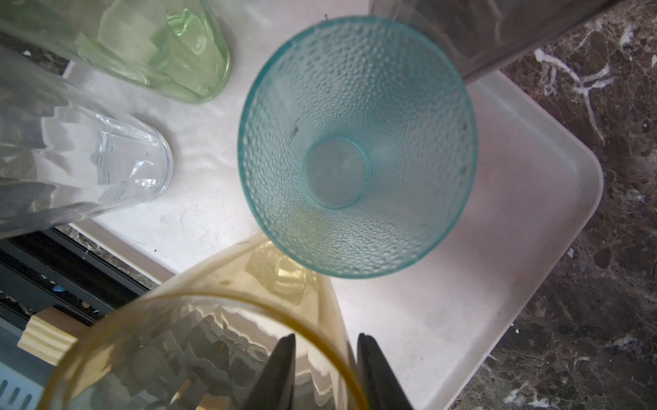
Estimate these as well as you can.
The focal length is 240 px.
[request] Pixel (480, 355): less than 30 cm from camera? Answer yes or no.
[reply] Yes.
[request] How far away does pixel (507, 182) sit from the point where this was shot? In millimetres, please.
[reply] 199 mm.
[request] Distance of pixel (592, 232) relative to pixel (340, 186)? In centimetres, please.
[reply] 22.4 cm.
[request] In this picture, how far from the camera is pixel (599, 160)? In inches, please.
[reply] 8.1 in.
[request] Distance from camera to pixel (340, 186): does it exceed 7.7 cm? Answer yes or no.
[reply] Yes.
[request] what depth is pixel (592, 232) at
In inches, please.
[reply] 8.3 in.
